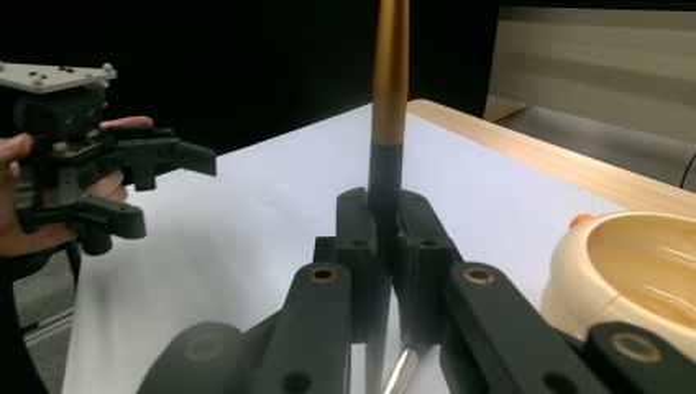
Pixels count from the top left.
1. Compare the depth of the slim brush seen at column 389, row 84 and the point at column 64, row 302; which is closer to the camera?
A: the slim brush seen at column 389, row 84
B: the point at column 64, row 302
A
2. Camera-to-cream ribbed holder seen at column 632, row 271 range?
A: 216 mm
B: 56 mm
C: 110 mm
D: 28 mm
A
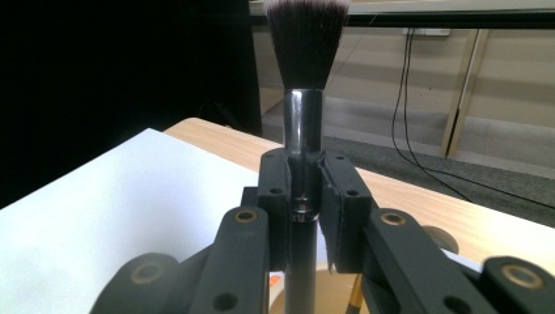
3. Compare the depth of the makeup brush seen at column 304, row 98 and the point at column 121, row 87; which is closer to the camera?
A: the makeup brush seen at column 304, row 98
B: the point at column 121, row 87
A
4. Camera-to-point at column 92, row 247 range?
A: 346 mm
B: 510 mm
A
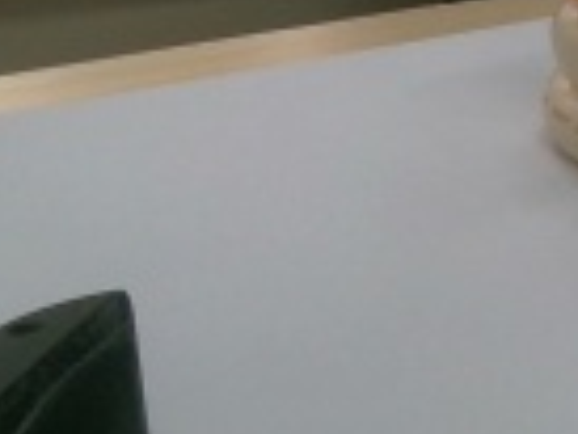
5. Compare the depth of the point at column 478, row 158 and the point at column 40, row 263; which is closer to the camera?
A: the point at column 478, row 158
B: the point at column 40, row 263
B
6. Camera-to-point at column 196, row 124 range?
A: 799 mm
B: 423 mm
B
